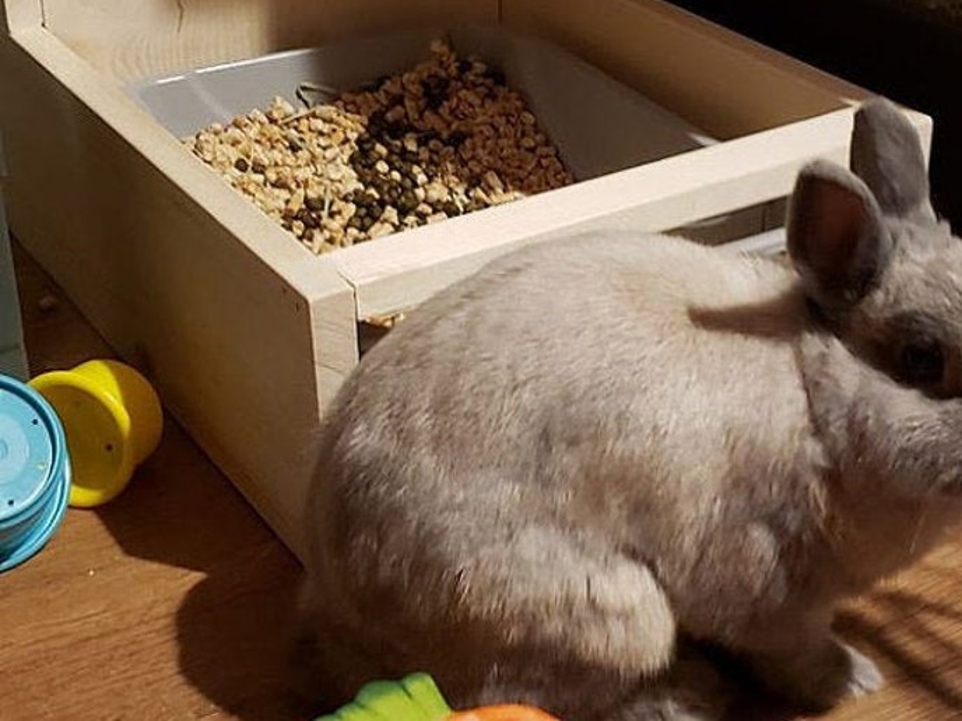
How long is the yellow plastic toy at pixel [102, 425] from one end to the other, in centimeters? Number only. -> 5.8
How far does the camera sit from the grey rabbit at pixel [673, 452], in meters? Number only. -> 0.918
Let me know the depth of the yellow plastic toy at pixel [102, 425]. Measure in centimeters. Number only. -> 110.8
